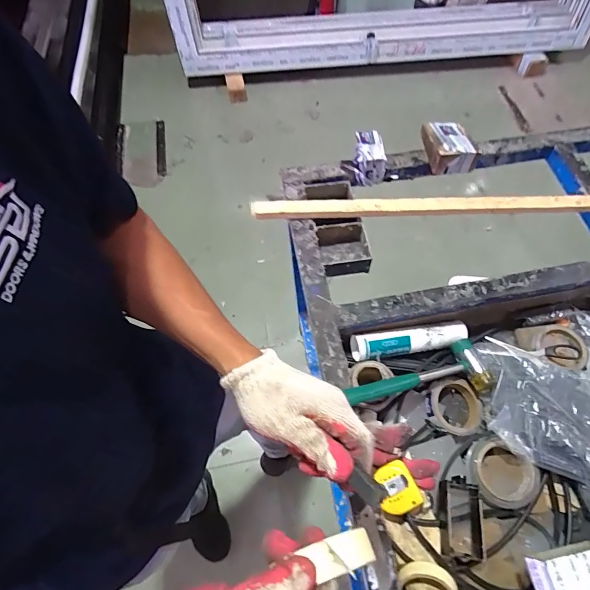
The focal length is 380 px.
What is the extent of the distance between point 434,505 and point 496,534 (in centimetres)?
10.6

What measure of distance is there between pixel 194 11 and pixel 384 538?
96.99 inches

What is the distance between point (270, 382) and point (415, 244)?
161.4 centimetres

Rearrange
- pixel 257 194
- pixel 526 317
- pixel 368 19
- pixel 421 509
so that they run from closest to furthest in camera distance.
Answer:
pixel 421 509, pixel 526 317, pixel 257 194, pixel 368 19

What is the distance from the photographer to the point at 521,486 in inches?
22.18

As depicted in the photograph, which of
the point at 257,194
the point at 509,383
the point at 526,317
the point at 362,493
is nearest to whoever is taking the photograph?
the point at 362,493

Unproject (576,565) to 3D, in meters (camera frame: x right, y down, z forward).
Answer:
(0.340, 0.326, 0.420)

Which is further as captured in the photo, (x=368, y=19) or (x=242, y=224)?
(x=368, y=19)

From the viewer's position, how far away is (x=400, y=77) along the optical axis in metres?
2.29

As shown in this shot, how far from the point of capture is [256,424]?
1.090ft

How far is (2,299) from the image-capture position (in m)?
0.22

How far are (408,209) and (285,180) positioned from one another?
0.26 meters

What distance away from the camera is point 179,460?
0.45m

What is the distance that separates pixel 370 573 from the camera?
46.8cm

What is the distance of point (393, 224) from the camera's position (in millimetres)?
1766

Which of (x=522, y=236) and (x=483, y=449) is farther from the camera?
(x=522, y=236)

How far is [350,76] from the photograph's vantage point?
2.23 metres

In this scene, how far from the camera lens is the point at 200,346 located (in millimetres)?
373

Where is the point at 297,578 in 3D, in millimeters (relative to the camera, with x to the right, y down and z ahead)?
(2, 191, 247)

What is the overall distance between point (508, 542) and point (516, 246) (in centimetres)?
140.4

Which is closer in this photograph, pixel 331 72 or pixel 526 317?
pixel 526 317

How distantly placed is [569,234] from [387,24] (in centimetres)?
152.8

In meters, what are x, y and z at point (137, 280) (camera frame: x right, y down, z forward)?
(-0.152, -0.013, 0.384)
